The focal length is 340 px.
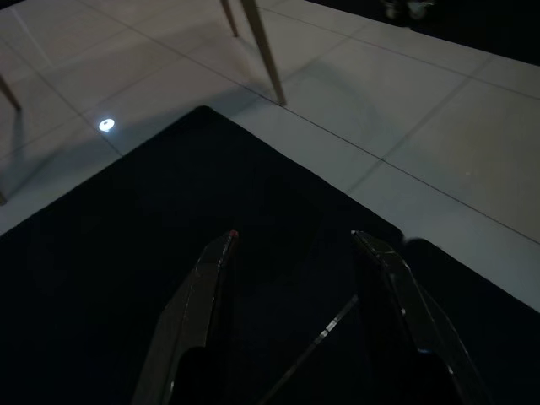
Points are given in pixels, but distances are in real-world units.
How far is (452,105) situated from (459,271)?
555 mm

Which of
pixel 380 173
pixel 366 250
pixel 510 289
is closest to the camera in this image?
pixel 366 250

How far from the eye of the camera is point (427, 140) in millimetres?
926

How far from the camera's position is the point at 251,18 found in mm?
898

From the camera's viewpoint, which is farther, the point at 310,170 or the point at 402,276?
the point at 310,170

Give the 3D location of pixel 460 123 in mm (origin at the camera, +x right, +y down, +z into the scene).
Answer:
(542, -224, 951)

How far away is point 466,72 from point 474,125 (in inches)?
10.21

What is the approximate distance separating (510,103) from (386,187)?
500 millimetres

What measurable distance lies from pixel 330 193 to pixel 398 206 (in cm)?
16.7

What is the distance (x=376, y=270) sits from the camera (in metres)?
0.084

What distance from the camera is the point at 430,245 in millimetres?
736

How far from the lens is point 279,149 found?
37.99 inches

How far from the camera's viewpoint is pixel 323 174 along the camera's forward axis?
0.892 m

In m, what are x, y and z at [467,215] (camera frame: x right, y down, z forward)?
(0.461, 0.031, 0.778)

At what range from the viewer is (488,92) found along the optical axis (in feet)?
3.334

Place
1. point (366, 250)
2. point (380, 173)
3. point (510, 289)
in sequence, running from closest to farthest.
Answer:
point (366, 250), point (510, 289), point (380, 173)

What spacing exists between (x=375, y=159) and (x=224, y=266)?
2.899 ft

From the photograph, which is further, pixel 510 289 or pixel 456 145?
pixel 456 145

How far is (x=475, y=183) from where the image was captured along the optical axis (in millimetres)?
829

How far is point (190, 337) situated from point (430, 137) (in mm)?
1005

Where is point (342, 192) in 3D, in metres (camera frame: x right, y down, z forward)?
(0.185, -0.024, 0.849)

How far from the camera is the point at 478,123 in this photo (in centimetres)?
94.3

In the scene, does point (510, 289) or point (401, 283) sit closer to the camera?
point (401, 283)
